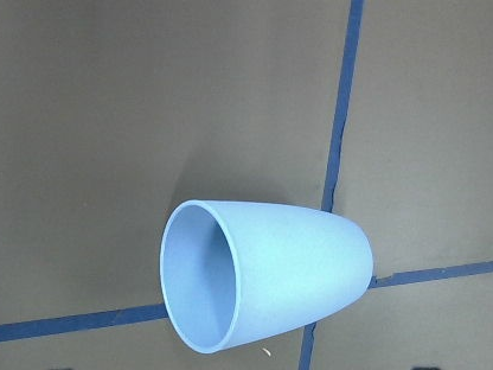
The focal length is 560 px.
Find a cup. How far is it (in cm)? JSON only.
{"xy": [254, 270], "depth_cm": 26.4}
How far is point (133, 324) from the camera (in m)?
0.327
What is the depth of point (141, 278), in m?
0.319
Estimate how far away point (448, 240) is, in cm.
42.4
